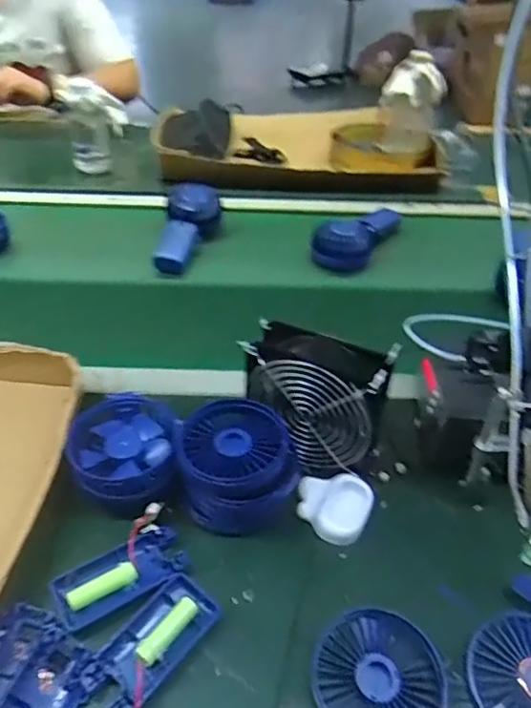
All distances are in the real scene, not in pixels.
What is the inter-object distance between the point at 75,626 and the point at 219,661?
103mm

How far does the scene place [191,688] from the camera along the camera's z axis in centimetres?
36.9

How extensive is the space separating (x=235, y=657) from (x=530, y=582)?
0.227 metres

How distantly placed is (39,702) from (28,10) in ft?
4.103

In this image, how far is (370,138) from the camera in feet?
3.355

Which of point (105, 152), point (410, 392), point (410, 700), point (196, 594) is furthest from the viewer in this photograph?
point (105, 152)

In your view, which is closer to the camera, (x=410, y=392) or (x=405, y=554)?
(x=405, y=554)

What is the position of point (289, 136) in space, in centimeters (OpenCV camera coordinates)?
(4.8, -42.5, 108.9)

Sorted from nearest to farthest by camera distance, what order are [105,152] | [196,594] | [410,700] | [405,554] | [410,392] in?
[410,700], [196,594], [405,554], [410,392], [105,152]

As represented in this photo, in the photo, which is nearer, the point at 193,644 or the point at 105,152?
the point at 193,644

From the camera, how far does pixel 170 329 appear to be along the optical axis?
79.3 cm

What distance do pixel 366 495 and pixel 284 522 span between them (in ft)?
0.244

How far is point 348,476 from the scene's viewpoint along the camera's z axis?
1.599 ft

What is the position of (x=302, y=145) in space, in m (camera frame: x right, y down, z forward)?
(0.070, -0.399, 1.064)

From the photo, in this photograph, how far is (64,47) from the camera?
1202 mm

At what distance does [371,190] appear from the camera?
3.167 feet

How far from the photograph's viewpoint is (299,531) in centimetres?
46.0

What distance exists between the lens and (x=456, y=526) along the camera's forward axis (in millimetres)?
474

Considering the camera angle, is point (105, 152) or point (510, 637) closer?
point (510, 637)

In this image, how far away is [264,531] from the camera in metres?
0.459

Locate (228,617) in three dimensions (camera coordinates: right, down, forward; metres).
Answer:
(-0.027, 0.192, 0.406)

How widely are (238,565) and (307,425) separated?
0.127 metres

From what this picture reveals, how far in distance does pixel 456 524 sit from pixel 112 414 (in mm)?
313
